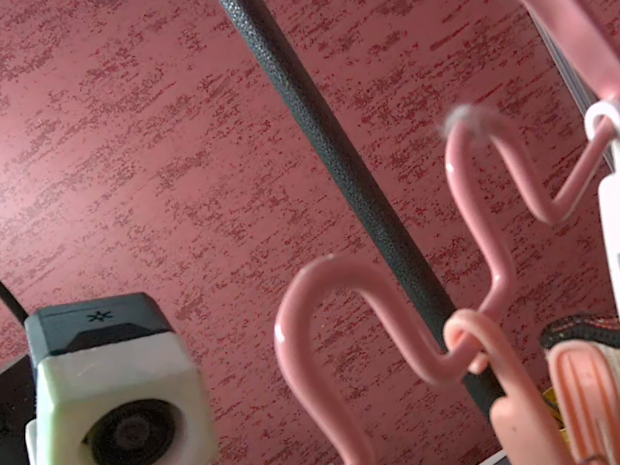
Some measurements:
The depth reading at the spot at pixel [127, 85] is 734 millimeters.
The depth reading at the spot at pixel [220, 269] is 744 millimeters.
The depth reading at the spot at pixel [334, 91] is 733 millimeters.
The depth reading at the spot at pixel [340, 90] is 733 millimeters.
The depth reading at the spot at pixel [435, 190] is 738 millimeters.
